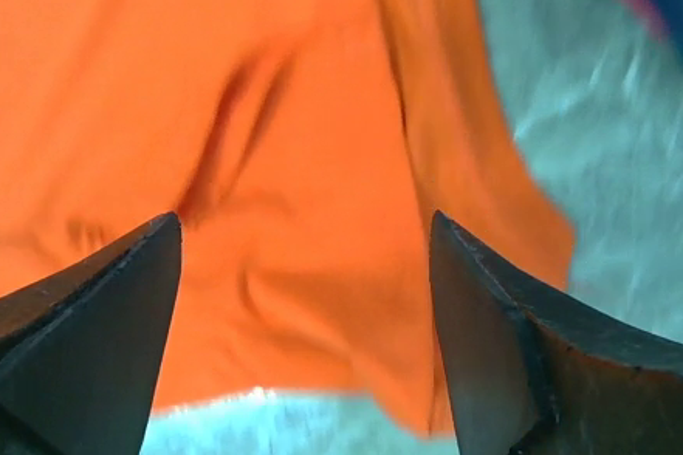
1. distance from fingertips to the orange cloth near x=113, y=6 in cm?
~20.5 cm
